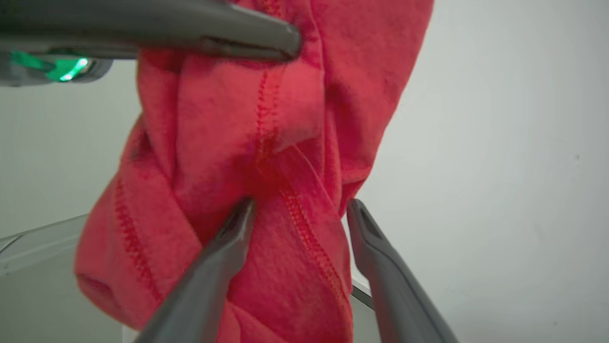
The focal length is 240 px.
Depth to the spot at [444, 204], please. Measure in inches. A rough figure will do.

roughly 22 inches

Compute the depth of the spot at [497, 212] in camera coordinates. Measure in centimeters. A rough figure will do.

roughly 49 centimeters

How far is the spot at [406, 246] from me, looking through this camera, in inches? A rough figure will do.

roughly 24 inches

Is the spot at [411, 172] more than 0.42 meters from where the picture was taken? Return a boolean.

true

